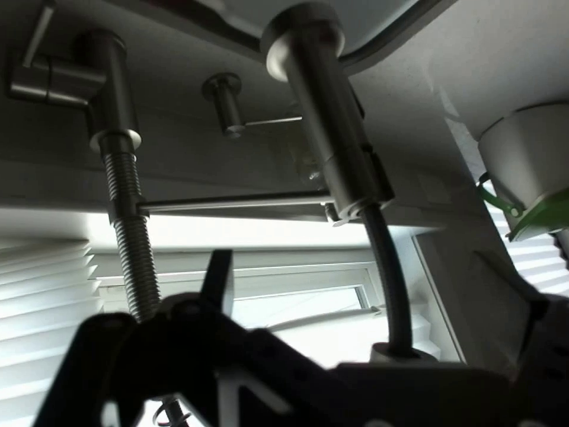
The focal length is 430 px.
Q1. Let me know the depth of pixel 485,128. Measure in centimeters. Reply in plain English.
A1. Pixel 485,128 lies at roughly 93.7cm from the camera.

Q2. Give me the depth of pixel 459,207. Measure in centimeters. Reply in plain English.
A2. The distance between the lens and pixel 459,207 is 112.6cm.

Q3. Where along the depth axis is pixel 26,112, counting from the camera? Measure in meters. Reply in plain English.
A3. The distance between the lens and pixel 26,112 is 0.436m.

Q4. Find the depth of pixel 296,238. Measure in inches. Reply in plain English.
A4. Pixel 296,238 sits 28.3in from the camera.

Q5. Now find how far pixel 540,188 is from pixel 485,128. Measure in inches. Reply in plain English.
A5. A straight line from pixel 485,128 to pixel 540,188 would be 7.1in long.

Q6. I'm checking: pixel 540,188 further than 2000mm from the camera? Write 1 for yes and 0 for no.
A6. 0

